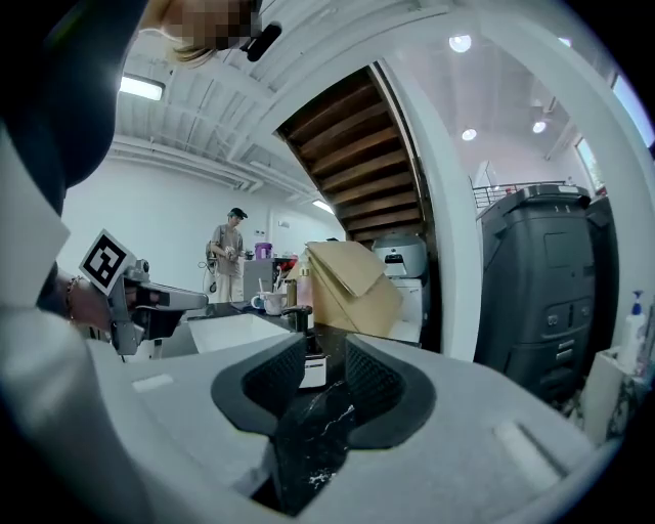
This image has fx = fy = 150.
- Measure how far the spot at <190, 229> and the spot at <355, 301> are from each other. Give it in m. Round it. Leave out the unit.
= 2.5
- depth check: the spot at <231, 214> beyond the spot at <277, 210>? Write 1 for yes and 0 for no.
= 0
- Which sits in front relative to the camera, the spot at <418, 248> or the spot at <190, 229>?
= spot at <418, 248>
- So is the spot at <355, 301> further from the camera than 0.2 m, would you say? Write 1 for yes and 0 for no.
= 1
- Work out how far the spot at <390, 150> is from the camera's viewpoint. Give it in m. Round it. Leave out the unit.
= 1.5
- How far off is the spot at <264, 221> from whoever took this picture? Give it in m. Round it. Leave out the unit.
= 2.8
